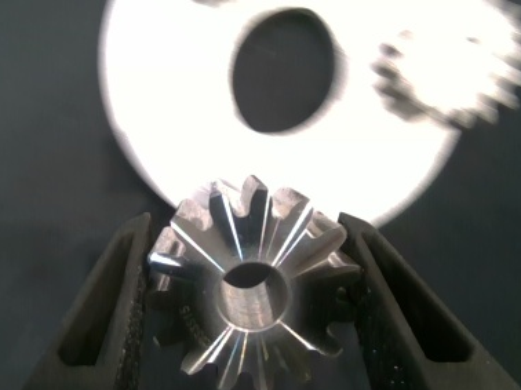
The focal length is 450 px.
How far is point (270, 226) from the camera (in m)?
0.100
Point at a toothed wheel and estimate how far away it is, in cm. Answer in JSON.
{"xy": [252, 266], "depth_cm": 11.0}
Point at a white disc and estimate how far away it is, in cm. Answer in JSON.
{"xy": [359, 157], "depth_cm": 17.7}
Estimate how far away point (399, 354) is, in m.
0.082
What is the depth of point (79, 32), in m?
0.177
